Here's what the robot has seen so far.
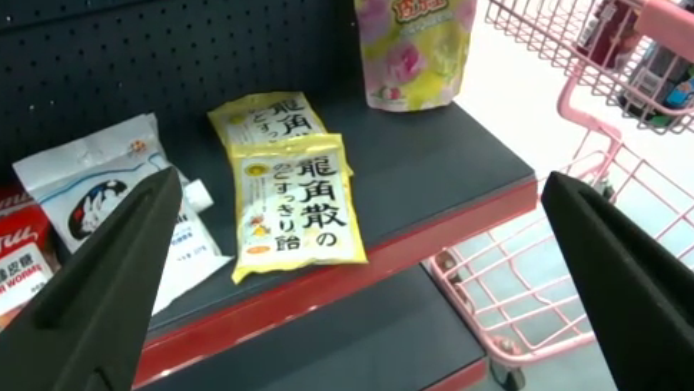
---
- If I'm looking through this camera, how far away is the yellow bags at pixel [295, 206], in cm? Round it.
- 49 cm
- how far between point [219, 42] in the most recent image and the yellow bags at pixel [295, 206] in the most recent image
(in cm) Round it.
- 24 cm
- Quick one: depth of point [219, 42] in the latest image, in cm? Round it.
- 57 cm
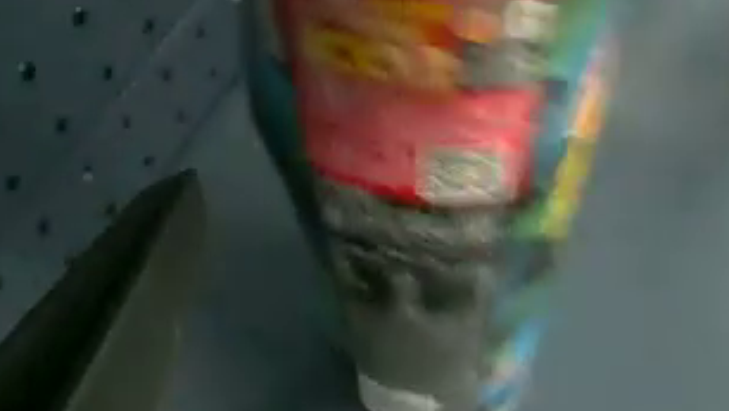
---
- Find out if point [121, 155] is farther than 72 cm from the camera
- no
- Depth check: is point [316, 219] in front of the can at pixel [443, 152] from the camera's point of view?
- no
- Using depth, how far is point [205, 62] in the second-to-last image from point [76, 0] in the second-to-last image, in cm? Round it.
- 15 cm
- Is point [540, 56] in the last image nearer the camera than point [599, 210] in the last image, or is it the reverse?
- point [540, 56] in the last image
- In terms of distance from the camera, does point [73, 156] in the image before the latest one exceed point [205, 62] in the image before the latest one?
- no
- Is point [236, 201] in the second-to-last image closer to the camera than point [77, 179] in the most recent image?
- no
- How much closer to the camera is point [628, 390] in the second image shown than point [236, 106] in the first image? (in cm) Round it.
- 36 cm
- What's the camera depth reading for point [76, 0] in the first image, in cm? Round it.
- 47 cm
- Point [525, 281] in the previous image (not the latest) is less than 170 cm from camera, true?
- yes
